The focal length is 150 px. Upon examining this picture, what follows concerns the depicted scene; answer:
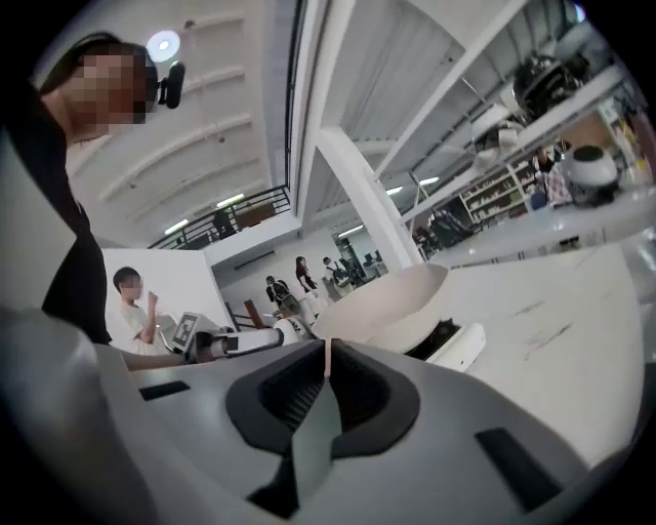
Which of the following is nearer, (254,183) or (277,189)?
(277,189)

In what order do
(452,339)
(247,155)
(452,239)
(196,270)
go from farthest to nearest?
(247,155)
(196,270)
(452,239)
(452,339)

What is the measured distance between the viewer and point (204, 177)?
408.6 cm

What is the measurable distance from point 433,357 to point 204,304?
2.095 meters

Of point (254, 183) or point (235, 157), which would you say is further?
point (254, 183)

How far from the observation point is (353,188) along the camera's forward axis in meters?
1.285

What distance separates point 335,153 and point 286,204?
2.762 m

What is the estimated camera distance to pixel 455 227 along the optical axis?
112.0 cm

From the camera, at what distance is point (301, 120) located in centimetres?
129.6

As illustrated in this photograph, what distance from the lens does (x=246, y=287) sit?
3.919 metres

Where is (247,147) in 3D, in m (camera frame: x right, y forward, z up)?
(-2.702, 4.086, 3.881)

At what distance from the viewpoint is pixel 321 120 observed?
3.771 feet

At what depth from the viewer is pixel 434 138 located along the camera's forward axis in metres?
0.854

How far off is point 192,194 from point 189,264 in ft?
16.083

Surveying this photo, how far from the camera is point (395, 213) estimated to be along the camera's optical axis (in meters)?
1.217

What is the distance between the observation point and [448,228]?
1159 millimetres

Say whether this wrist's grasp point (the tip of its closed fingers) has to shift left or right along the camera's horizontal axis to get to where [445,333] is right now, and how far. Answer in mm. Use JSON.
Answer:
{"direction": "right", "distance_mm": 215}

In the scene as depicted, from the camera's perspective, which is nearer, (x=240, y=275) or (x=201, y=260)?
(x=201, y=260)

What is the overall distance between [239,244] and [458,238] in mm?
3847

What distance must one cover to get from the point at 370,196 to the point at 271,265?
3609mm

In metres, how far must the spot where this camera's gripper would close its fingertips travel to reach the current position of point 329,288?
4.524

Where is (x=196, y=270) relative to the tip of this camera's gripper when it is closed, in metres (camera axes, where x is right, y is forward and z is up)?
(-1.659, 1.494, -0.027)

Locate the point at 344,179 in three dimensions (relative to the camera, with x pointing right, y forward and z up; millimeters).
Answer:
(148, 1326, 775)

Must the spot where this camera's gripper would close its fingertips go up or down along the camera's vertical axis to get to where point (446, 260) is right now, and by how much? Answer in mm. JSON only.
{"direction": "up", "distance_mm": 74}

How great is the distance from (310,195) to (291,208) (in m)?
0.931

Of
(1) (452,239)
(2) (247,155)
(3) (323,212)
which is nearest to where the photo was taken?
(1) (452,239)

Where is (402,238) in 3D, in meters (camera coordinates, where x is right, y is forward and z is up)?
(0.602, 1.195, 0.209)
